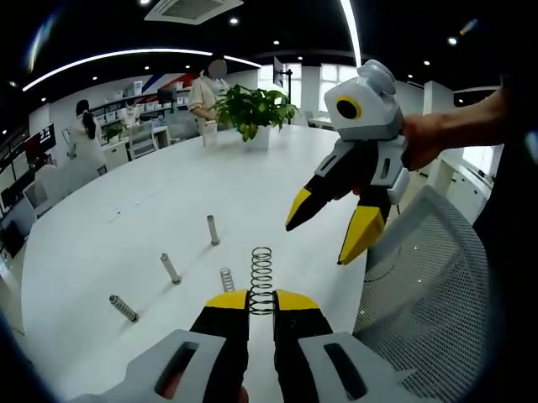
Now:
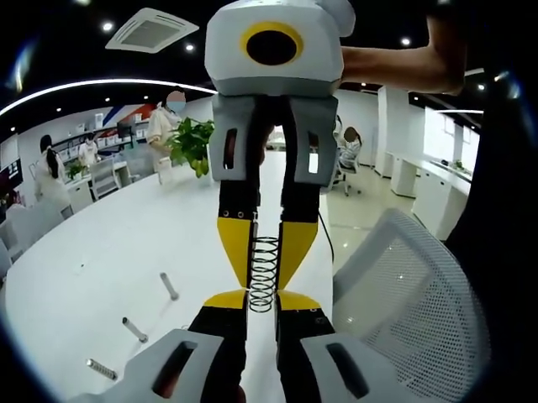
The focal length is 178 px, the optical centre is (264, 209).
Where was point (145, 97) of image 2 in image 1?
[187, 67]
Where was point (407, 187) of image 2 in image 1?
[442, 189]
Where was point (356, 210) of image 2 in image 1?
hidden
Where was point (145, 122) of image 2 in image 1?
[186, 90]
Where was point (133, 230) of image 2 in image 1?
[175, 182]
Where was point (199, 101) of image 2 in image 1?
[242, 73]
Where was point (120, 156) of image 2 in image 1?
[159, 121]
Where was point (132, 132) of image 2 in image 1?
[173, 98]
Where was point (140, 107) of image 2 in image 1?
[182, 76]
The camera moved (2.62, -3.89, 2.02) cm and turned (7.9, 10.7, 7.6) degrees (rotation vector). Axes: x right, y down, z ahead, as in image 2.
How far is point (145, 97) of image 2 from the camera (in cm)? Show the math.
Same point in image 1: (187, 67)
Lens distortion: too large to triangulate
Depth by eye ≈ 401.4 cm
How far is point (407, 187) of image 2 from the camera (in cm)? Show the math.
Same point in image 1: (442, 189)
Lens distortion: too large to triangulate
Depth by eye ≈ 281.1 cm
